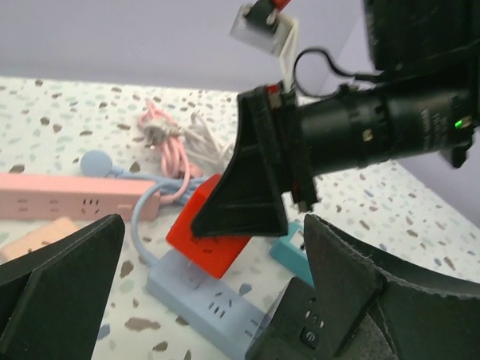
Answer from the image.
Suppose a tracker confused the two and placed the pink power strip at [21, 196] at the light blue power strip at [287, 251]'s location. In the image, is its error toward the left or right?
Right
Would nudging the light blue power strip at [287, 251] rightward in the camera's view give it more room from the pink power strip at [21, 196]?
Yes
